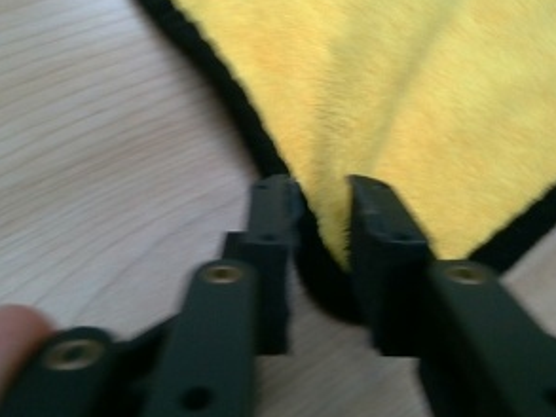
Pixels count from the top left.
**Estimate the true distance between pixel x=276, y=139 and pixel x=84, y=122. (Unit: centimeters) Digits only.**
6

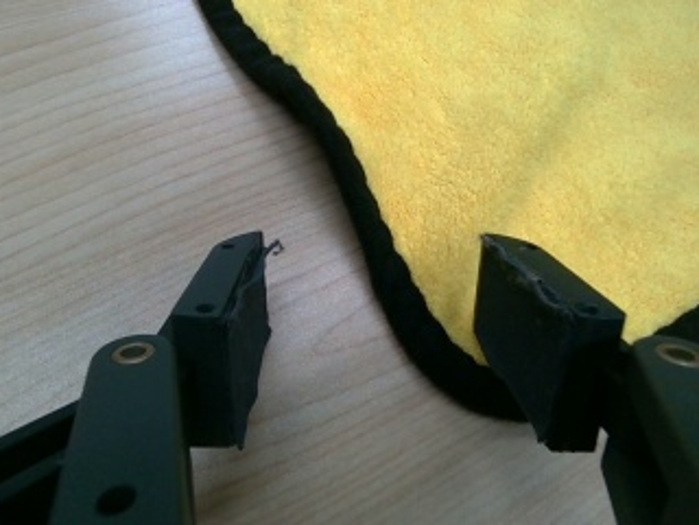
**Estimate the true distance between pixel x=234, y=263 and pixel x=520, y=329. (Unit: centimeters) Digits only.**
5

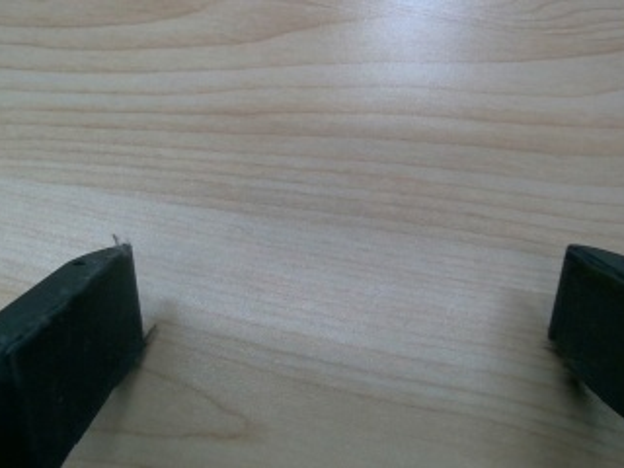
**Estimate the true distance between pixel x=137, y=301 and pixel x=289, y=273. (Unit: centimeters) Digits only.**
4

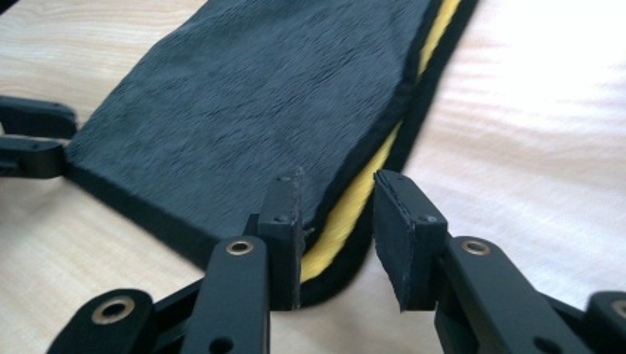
**Estimate the true distance between pixel x=108, y=140 and pixel x=138, y=238. (Unit: centimeters) Digits only.**
8

